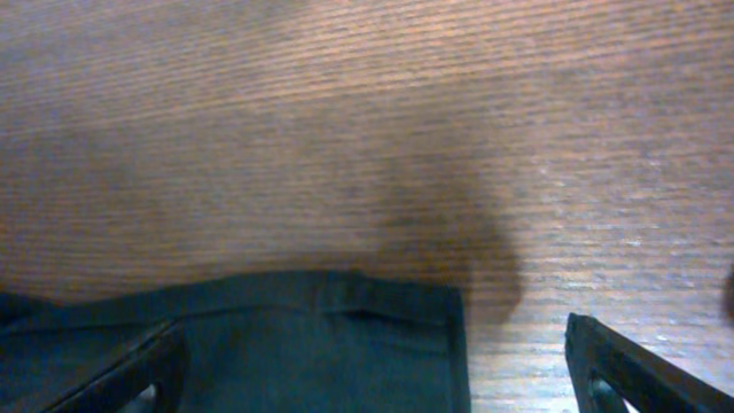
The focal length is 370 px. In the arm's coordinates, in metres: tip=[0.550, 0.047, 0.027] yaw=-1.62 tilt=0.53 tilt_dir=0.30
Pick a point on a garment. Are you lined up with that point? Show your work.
Garment: pixel (310, 340)
Spot straight below the gripper: (382, 315)
Error right in the image ≈ -0.026 m
Error up in the image ≈ -0.010 m
Image right, in the arm's axes = (cos(yaw), sin(yaw)) = (cos(-1.62), sin(-1.62)) = (-0.049, -0.999)
Image up, in the arm's axes = (-sin(yaw), cos(yaw)) = (0.999, -0.049)
Move = error right × image right + error up × image up = -0.026 × (-0.049, -0.999) + (-0.010) × (0.999, -0.049) = (-0.009, 0.026) m
Target = tip + move = (0.550, 0.047) + (-0.009, 0.026) = (0.541, 0.073) m
Length of the move = √((-0.009)² + 0.026²) = 0.028 m
Lined up (within 0.02 m)? 0.028 ≥ 0.02, so no
